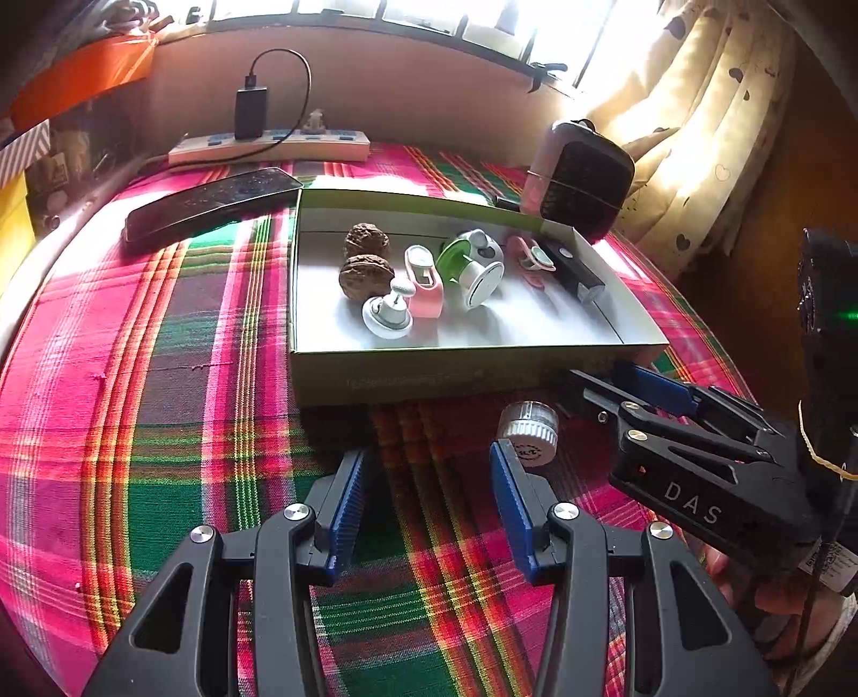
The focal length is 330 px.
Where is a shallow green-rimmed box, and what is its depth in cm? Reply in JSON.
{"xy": [461, 376], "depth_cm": 14.1}
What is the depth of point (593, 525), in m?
0.069
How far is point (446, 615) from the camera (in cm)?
9.5
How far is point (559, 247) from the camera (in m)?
0.258
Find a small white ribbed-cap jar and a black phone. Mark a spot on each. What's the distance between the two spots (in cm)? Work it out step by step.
Small white ribbed-cap jar: at (529, 433), depth ≈ 12.4 cm
Black phone: at (209, 201), depth ≈ 19.9 cm
Gap across the image ≈ 26.7 cm
Depth gap = 19.9 − 12.4 = 7.5 cm
Straight-line distance = √(gap across the image² + depth gap²) = √(26.7² + 7.5²) = 27.7 cm
